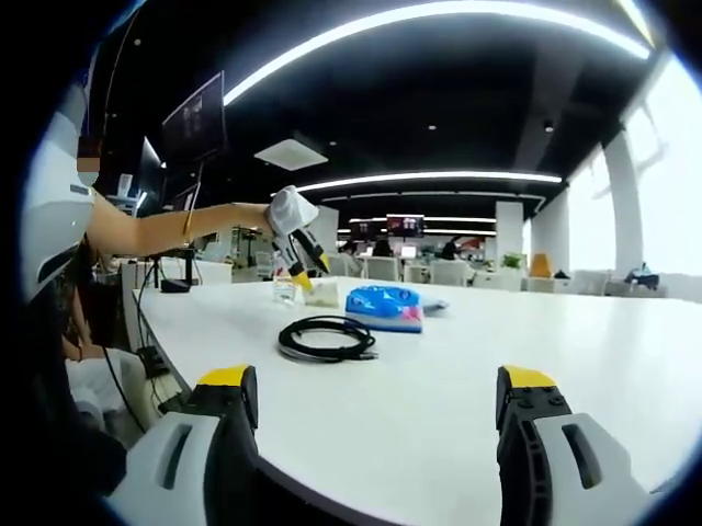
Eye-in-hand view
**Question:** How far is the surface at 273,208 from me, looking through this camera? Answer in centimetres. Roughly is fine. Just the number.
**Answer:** 38

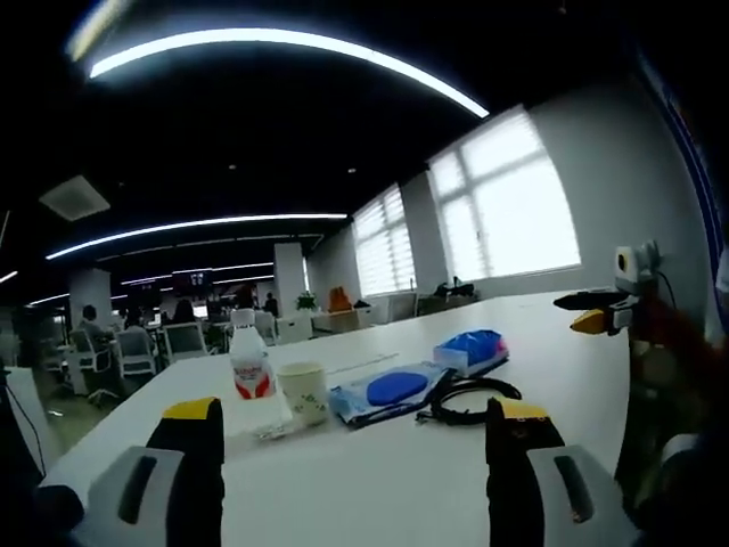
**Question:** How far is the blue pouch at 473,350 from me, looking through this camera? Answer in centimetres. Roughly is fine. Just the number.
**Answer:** 40

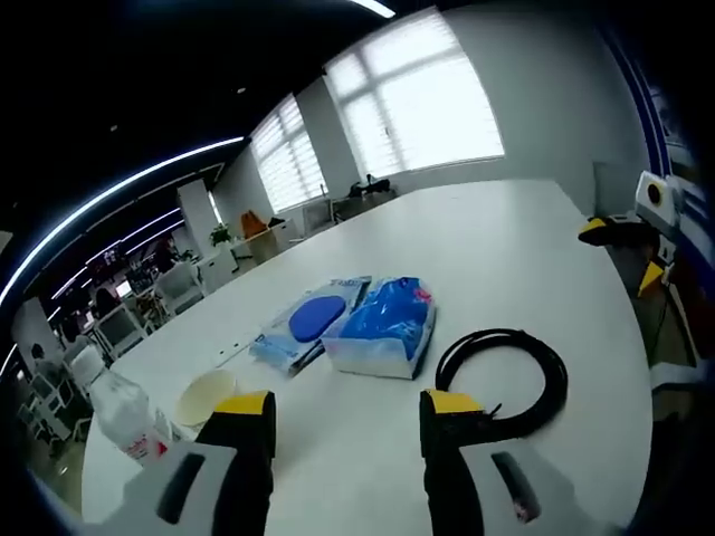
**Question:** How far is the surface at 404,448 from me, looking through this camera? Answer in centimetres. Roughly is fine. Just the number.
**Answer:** 16

